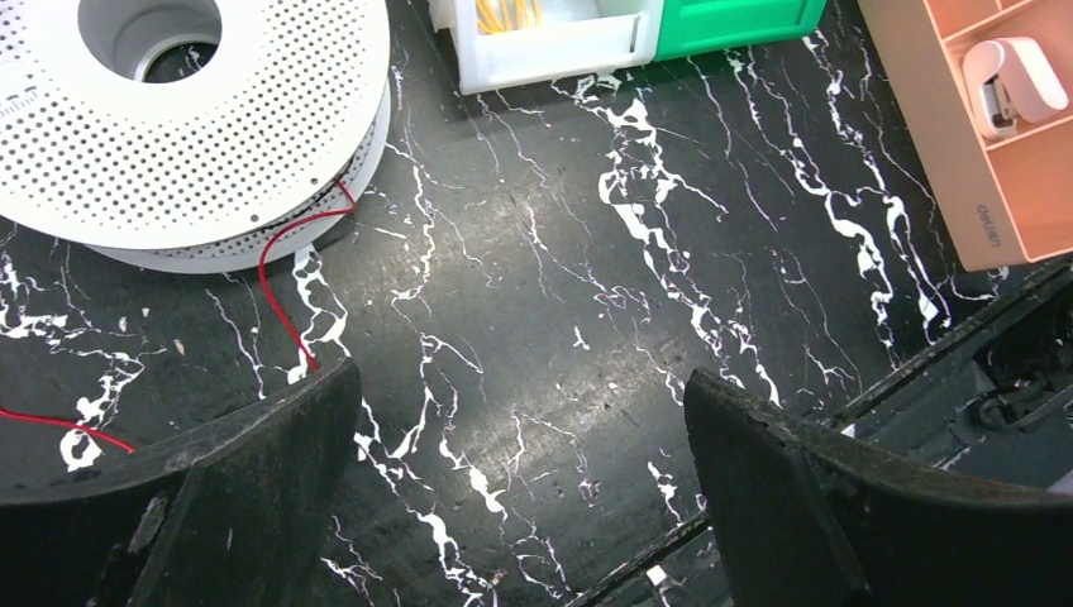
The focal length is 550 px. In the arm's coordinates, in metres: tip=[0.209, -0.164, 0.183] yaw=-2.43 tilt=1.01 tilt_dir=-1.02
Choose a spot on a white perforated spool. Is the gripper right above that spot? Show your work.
White perforated spool: pixel (168, 165)
Going straight down, the gripper lands at: (448, 373)
Gap right in the picture ~ -0.126 m
Gap up in the picture ~ 0.086 m
Picture right, in the arm's axes = (cos(yaw), sin(yaw)) = (cos(-2.43), sin(-2.43)) = (-0.757, -0.653)
Picture up, in the arm's axes = (-sin(yaw), cos(yaw)) = (0.653, -0.757)
Move = gap right * picture right + gap up * picture up = -0.126 * (-0.757, -0.653) + 0.086 * (0.653, -0.757) = (0.152, 0.017) m
Goal = tip + move = (0.209, -0.164) + (0.152, 0.017) = (0.361, -0.147) m
Length of the move = sqrt(0.152**2 + 0.017**2) = 0.153 m
Lined up (within 0.02 m)? 0.153 >= 0.02, so no
